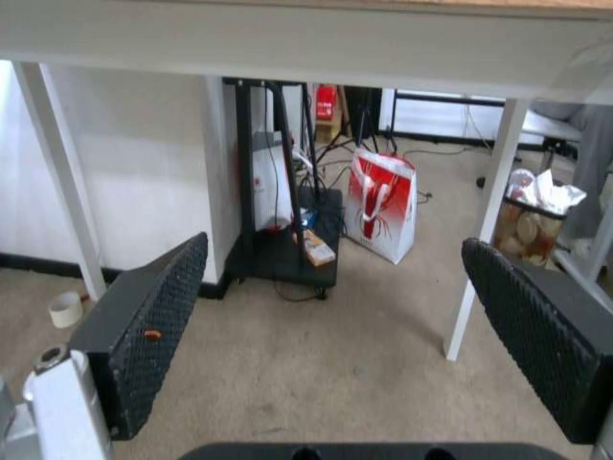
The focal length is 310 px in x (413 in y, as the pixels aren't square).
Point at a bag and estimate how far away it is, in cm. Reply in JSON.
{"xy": [382, 195], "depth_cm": 134.1}
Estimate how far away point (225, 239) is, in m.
1.14
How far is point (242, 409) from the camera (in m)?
0.83
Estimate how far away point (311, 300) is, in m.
1.15
